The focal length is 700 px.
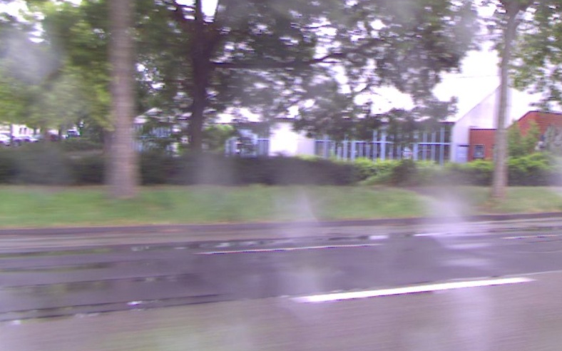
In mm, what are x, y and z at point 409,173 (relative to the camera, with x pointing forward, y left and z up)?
(29278, -5456, 60)

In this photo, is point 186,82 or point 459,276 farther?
point 186,82

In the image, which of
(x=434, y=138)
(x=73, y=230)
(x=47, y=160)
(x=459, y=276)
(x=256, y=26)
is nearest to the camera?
(x=459, y=276)

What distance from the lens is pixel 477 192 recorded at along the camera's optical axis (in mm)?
21310

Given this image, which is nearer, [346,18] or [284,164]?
[284,164]

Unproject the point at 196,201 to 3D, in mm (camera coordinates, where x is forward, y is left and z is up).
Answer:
(16191, 1838, -567)

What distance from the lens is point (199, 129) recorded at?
27.7m

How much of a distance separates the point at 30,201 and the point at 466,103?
32973 mm

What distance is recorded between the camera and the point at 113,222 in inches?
548

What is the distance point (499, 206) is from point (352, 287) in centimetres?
1296

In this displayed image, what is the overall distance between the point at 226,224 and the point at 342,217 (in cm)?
283

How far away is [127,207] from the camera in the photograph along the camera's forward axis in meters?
15.2

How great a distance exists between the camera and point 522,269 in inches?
335

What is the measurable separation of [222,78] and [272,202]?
17.1 metres

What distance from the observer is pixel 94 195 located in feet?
53.6

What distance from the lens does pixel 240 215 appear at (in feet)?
50.0

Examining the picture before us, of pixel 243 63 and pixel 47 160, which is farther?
pixel 243 63

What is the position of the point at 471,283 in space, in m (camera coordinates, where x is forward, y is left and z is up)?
(7.73, -2.16, -1.17)

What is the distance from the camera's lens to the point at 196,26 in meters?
26.1

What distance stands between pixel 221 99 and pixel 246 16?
1049 centimetres

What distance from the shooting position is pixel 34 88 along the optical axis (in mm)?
31661

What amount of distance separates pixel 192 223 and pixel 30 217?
2966 millimetres

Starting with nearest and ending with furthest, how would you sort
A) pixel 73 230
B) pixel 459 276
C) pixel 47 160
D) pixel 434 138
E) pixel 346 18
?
pixel 459 276, pixel 73 230, pixel 47 160, pixel 346 18, pixel 434 138
